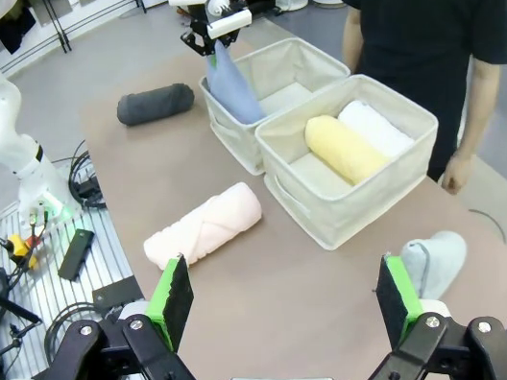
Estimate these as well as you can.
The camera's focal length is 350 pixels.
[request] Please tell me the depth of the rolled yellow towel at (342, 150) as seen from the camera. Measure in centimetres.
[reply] Estimated at 66.5 cm.
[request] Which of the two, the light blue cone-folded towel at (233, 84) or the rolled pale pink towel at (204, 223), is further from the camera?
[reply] The light blue cone-folded towel is the more distant one.
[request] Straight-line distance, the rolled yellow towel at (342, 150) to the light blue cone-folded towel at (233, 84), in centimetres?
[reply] 26.0 cm
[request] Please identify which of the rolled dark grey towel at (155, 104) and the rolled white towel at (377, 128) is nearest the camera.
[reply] Going with the rolled white towel.
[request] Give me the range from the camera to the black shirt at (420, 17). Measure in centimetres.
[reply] About 61.8 cm from the camera.
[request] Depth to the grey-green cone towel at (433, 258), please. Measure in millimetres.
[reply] Roughly 389 mm from the viewpoint.
